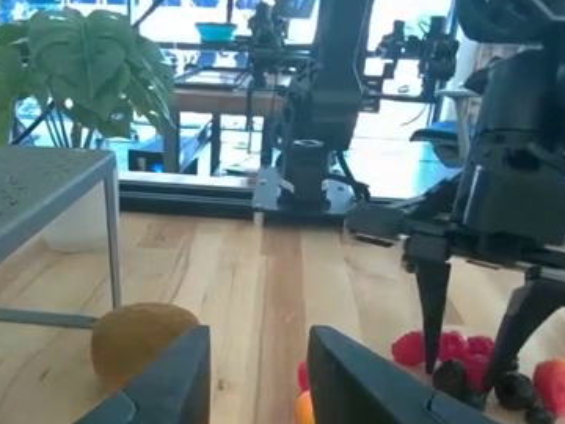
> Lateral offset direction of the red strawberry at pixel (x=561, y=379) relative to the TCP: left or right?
right
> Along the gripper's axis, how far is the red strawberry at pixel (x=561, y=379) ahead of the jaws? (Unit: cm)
17.7
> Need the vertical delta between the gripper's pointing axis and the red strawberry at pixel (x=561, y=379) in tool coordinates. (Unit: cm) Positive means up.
-12.4
